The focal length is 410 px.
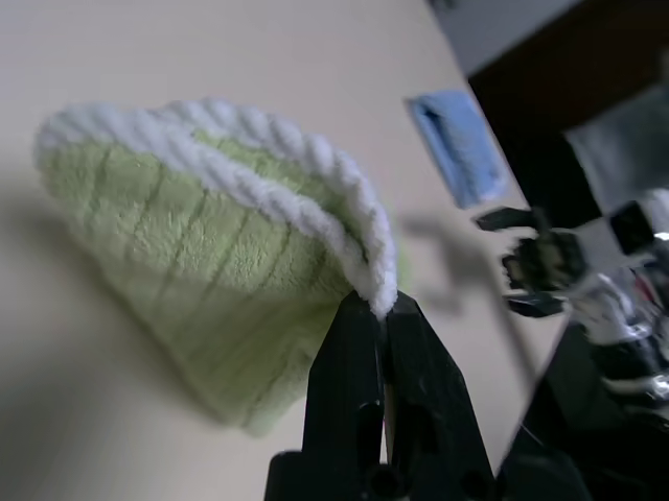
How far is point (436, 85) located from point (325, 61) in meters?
0.30

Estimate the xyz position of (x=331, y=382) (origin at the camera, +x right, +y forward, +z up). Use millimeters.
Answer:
(-1, 78, -25)

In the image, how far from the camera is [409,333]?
0.09 meters

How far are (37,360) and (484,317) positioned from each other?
0.45 meters

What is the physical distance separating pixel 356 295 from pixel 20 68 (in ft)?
0.80

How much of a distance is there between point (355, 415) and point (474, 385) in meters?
0.40

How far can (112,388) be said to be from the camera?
0.660ft

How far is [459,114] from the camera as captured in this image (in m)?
0.57

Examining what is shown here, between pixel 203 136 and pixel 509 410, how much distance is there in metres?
0.46

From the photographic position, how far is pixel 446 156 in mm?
556

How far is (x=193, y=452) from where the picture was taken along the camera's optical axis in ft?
0.71

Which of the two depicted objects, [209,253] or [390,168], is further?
[390,168]

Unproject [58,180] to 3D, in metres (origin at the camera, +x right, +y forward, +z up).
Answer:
(-0.079, 0.116, 0.021)

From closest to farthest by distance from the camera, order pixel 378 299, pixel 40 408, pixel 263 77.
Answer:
pixel 378 299, pixel 40 408, pixel 263 77

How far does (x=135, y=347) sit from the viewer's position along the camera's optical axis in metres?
0.21

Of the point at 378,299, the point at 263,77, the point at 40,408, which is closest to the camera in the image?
the point at 378,299

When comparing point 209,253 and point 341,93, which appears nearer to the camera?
point 209,253

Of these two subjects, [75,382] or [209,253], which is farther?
[75,382]

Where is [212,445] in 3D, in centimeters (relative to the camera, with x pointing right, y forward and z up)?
(-6.7, 22.5, -10.5)

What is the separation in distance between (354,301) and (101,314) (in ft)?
0.54

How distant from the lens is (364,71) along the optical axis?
0.51 metres

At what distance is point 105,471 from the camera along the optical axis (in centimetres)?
18.8

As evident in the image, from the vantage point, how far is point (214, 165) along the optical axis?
0.12 metres
